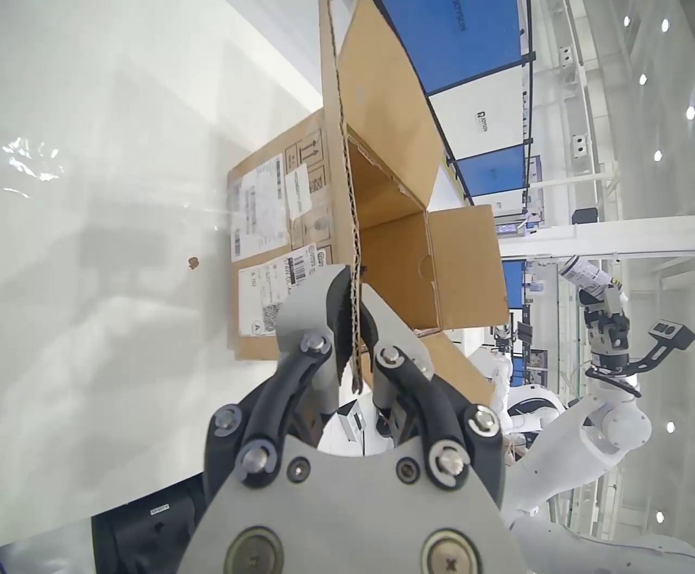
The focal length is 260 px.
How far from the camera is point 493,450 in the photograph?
63 millimetres

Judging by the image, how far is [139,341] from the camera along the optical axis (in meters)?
0.245

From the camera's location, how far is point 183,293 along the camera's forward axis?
281 millimetres

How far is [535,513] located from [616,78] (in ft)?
24.449

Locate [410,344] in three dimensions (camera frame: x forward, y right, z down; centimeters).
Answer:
(9.3, 2.0, 2.1)

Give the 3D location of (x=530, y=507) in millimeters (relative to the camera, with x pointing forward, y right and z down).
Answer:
(467, 337, 429)

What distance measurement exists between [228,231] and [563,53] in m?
7.042

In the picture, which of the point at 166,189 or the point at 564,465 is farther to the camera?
the point at 564,465

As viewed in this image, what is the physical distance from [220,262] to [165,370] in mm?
134

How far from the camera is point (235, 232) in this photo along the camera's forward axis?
30.1cm

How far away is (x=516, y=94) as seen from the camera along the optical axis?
2.588m

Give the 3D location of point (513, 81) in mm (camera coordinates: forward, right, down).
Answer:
(2434, 1561, -2041)

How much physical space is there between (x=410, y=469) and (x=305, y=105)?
535mm

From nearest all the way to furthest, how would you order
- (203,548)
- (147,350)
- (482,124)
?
(203,548) < (147,350) < (482,124)

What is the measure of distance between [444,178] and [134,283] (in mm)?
4211

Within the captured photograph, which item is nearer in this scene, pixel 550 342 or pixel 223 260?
pixel 223 260

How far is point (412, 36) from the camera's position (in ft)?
6.856

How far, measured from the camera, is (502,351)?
4.786 ft

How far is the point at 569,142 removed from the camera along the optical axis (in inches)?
188.86

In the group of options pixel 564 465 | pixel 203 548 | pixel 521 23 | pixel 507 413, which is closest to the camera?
pixel 203 548

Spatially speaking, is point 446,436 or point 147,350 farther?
point 147,350

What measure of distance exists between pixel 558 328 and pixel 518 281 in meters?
1.367

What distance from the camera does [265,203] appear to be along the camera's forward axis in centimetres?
26.1
